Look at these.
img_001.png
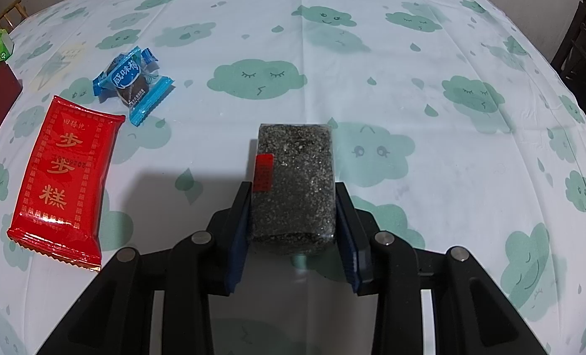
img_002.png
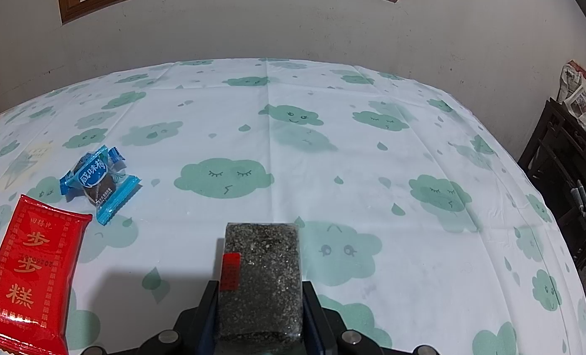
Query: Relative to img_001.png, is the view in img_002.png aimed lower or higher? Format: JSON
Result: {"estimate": "higher"}
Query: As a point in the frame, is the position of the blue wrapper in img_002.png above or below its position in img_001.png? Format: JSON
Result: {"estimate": "below"}
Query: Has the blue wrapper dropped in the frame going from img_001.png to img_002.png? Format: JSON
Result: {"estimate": "yes"}
